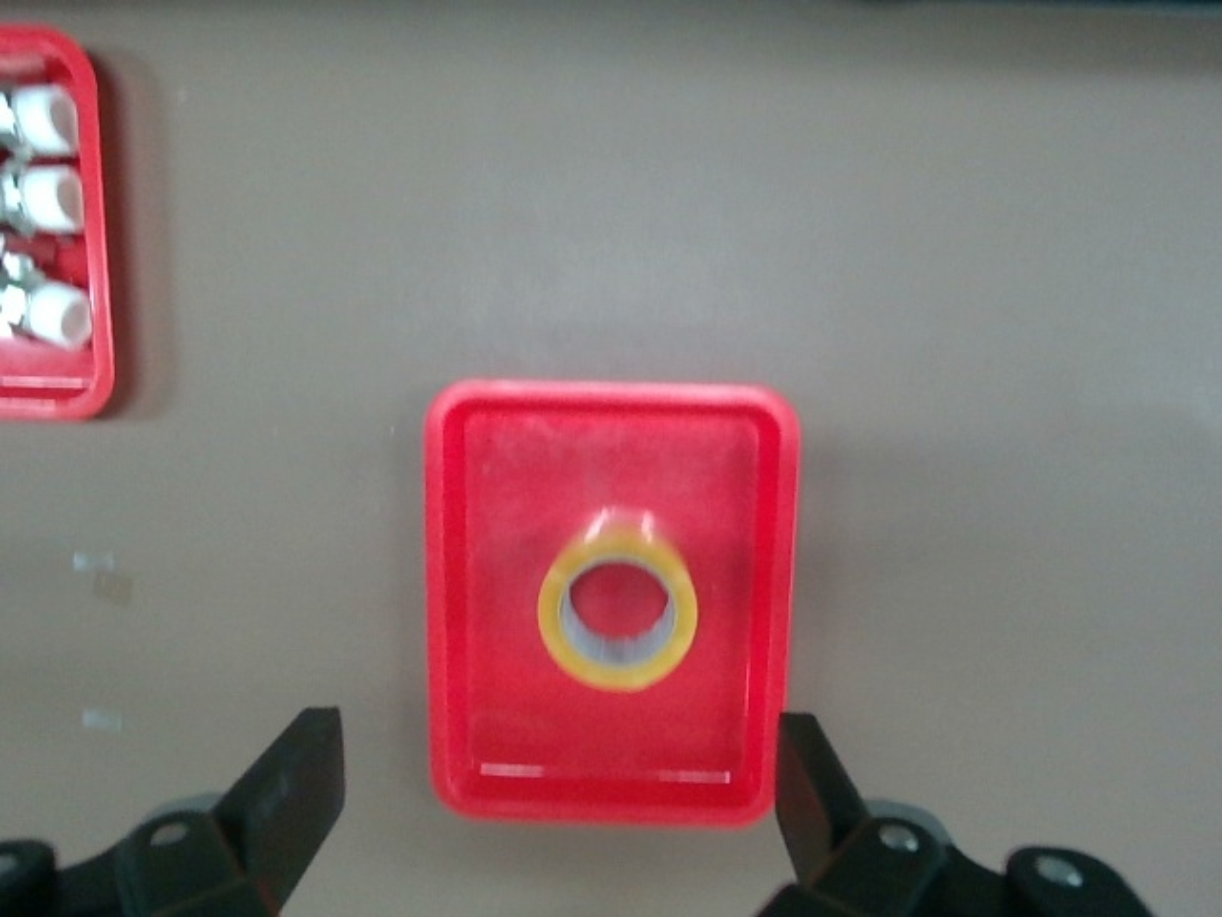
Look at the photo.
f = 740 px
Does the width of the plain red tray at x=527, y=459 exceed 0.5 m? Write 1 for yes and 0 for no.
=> 0
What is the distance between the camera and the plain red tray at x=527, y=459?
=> about 55.2 cm
